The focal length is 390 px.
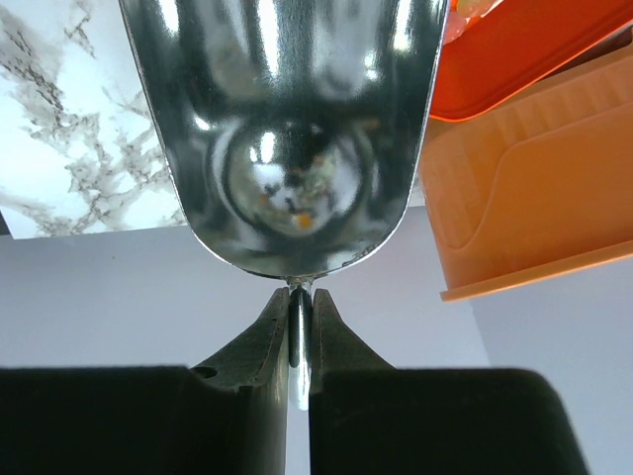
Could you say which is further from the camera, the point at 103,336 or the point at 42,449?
the point at 103,336

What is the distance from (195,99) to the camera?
8.5 centimetres

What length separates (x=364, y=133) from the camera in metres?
0.092

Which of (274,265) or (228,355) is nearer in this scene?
(228,355)

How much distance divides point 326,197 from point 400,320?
593mm

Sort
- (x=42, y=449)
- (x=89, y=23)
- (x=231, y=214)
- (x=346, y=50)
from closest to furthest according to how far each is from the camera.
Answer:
(x=42, y=449)
(x=346, y=50)
(x=231, y=214)
(x=89, y=23)

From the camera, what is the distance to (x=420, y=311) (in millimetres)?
685

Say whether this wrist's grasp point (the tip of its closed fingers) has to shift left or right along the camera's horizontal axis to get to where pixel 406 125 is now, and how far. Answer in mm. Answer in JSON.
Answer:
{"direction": "right", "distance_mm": 27}

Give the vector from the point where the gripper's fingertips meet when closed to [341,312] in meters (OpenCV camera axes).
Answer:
(0.041, 0.094, 0.459)

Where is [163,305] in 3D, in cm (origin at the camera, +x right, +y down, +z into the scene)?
(-19.7, 8.3, 48.9)

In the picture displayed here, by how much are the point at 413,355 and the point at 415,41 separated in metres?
0.628

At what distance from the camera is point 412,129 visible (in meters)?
0.092

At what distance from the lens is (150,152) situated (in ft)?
0.984

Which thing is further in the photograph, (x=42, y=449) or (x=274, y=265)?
(x=274, y=265)

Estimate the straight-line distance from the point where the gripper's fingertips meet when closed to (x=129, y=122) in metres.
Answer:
0.189

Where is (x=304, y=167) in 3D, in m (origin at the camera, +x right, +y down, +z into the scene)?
(-0.004, -0.017, 0.094)

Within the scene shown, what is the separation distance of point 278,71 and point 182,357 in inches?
18.33

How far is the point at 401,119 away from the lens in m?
0.091

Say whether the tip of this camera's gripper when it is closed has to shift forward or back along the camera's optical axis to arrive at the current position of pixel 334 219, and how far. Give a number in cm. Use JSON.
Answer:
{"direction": "back", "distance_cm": 4.6}

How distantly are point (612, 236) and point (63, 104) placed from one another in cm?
36.9

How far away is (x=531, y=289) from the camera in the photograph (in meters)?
0.662

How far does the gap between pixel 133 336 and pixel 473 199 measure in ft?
1.332

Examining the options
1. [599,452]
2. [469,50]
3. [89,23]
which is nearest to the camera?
[89,23]

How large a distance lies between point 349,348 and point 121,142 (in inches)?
10.25

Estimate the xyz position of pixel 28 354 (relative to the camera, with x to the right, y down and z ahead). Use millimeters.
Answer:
(-310, 122, 408)

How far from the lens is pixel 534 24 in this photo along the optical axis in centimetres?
21.9

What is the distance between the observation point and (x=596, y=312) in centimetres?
58.4
